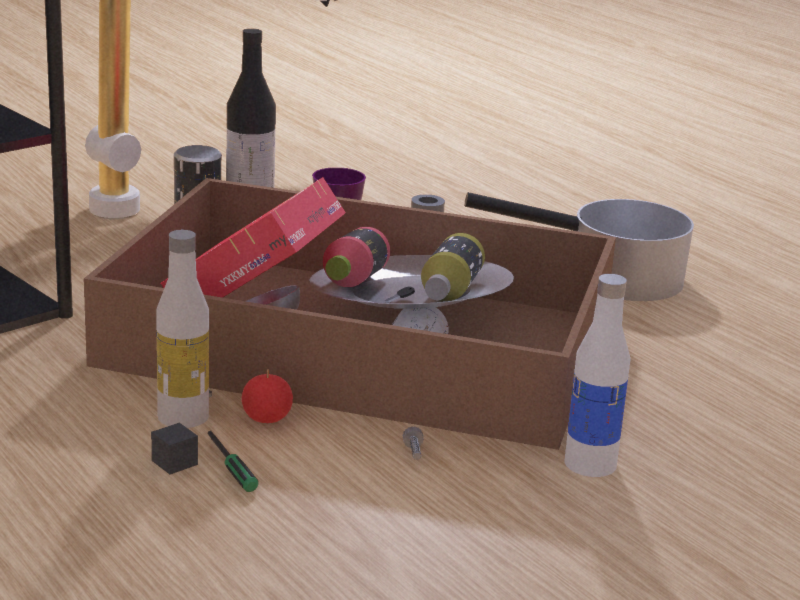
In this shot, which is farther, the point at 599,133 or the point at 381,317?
the point at 599,133

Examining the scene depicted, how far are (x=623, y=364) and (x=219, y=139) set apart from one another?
128.2 cm

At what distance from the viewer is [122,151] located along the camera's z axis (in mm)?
2315

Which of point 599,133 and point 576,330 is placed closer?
point 576,330

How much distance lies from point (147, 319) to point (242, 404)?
0.172 meters

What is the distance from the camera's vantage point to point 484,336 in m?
2.024

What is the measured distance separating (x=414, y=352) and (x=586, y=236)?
0.416 m

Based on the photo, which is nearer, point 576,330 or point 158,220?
point 576,330

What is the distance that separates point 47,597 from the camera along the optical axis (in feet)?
4.729

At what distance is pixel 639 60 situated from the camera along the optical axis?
11.239 ft

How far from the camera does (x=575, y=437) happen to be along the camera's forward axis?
66.81 inches

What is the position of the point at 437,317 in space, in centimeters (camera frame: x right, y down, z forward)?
(4.8, 2.2, 192.6)

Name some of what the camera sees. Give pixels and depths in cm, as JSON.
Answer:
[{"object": "block", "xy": [174, 448], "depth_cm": 165.1}]

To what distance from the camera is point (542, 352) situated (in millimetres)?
1717

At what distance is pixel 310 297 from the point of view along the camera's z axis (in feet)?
6.926

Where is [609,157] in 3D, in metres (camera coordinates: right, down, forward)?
(0.385, -0.262, 2.767)

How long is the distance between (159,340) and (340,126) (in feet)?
3.938

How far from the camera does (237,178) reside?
7.637ft
